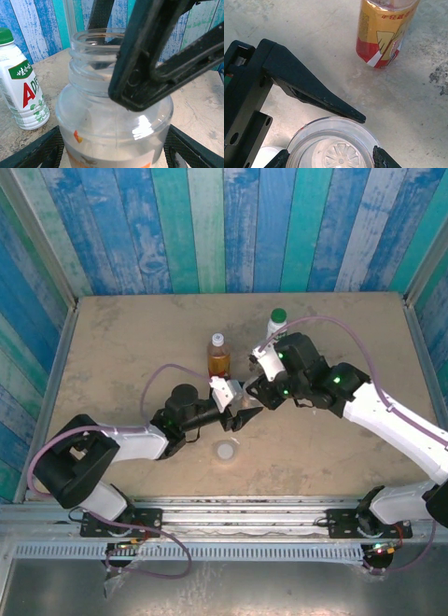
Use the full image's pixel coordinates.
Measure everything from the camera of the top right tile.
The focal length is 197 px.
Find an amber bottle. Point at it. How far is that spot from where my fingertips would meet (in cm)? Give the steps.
Where the fingertips would meet: pixel (332, 159), depth ≈ 9.6 cm
Amber bottle: pixel (389, 18), depth ≈ 21.1 cm
Ahead = object depth − fingertip depth = 21.1 − 9.6 = 11.5 cm
Right of the fingertips ≈ 6.4 cm
Down from the fingertips ≈ -11.2 cm
Distance = √(ahead² + right² + down²) = √(11.5² + 6.4² + (-11.2)²) = 17.3 cm
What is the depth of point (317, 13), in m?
0.381
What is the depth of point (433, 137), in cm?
28.7
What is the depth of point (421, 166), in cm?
27.7
